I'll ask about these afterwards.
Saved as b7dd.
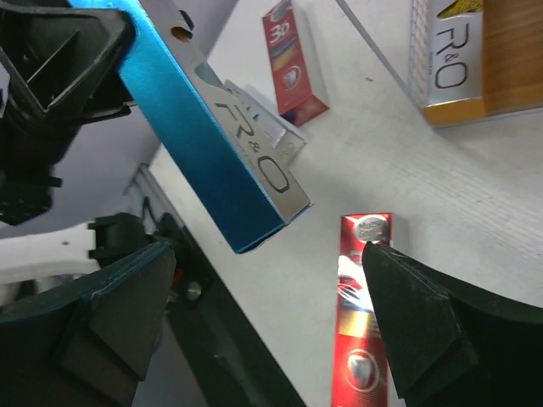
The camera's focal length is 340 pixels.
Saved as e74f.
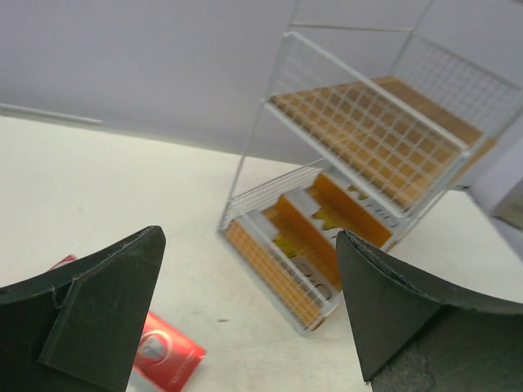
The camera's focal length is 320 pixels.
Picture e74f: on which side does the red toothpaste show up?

left

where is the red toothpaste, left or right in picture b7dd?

right

